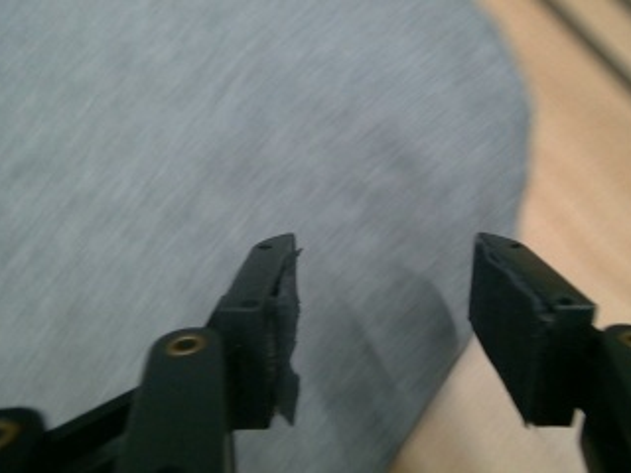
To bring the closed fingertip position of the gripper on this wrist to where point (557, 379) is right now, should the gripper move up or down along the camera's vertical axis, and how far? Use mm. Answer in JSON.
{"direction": "down", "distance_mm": 18}

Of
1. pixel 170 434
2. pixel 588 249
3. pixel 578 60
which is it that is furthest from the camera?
pixel 578 60

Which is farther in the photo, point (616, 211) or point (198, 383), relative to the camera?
point (616, 211)

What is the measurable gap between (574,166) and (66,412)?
0.184 metres

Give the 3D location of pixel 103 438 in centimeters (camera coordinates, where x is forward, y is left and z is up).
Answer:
(6.6, 3.1, -3.0)

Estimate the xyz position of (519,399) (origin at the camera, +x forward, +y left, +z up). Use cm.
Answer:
(7.6, -3.8, -3.0)

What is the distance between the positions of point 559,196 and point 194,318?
137 mm

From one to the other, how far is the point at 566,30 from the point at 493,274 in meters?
0.158

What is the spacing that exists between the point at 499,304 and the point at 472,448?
0.068 metres

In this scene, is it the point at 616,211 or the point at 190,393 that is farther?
the point at 616,211

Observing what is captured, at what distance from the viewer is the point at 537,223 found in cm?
15.0

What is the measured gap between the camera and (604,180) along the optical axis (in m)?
0.156

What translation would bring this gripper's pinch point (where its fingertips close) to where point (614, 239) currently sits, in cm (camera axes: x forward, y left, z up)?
(3.7, -9.2, 0.5)

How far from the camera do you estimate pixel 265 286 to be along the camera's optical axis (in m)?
0.079

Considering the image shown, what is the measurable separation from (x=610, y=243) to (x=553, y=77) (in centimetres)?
7.4

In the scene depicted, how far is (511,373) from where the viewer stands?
0.079 m

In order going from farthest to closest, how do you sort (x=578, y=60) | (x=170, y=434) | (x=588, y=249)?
(x=578, y=60) > (x=588, y=249) > (x=170, y=434)

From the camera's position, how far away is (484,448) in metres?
0.126

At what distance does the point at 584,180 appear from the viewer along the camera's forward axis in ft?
0.512

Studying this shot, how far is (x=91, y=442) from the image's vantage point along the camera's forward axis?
0.065 metres

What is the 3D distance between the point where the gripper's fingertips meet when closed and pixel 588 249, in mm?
88

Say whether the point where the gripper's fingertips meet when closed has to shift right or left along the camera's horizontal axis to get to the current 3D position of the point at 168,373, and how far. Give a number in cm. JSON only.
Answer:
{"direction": "left", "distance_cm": 3.8}

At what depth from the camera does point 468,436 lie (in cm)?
12.7

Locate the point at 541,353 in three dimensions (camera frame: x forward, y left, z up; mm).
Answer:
(69, -38, -20)

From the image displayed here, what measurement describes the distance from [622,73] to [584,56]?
1.8cm

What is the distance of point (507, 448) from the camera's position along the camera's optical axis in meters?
0.126

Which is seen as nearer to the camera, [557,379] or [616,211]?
[557,379]
